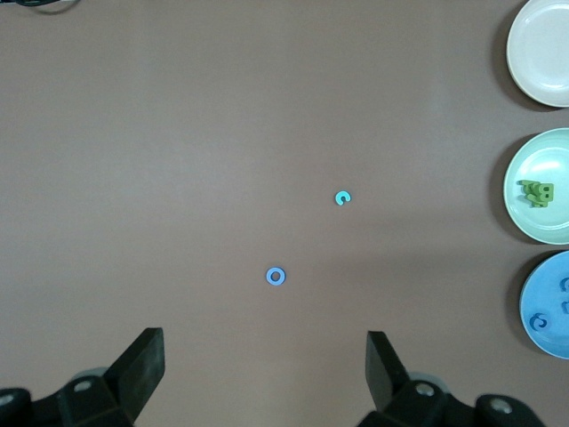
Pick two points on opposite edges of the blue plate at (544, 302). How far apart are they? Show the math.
True size ≈ 15.8 cm
Opposite edges: (544, 261), (544, 350)
Apparent size = 350 - 261 = 89 px
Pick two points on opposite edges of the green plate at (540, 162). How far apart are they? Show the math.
True size ≈ 17.6 cm
Opposite edges: (536, 136), (536, 238)
Apparent size = 238 - 136 = 102 px
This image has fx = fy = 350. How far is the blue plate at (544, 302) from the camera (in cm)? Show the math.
Distance = focal length * true size / apparent size = 350 * 15.8 / 89 = 62.1 cm
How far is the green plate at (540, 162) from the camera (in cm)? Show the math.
Distance = focal length * true size / apparent size = 350 * 17.6 / 102 = 60.4 cm
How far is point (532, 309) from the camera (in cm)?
61.3
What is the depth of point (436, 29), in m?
0.592
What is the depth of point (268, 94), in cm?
60.5
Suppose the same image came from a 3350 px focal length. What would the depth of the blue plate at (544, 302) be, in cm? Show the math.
Distance = focal length * true size / apparent size = 3350 * 15.8 / 89 = 594.7 cm
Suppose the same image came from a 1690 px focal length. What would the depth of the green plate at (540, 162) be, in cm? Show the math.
Distance = focal length * true size / apparent size = 1690 * 17.6 / 102 = 291.6 cm
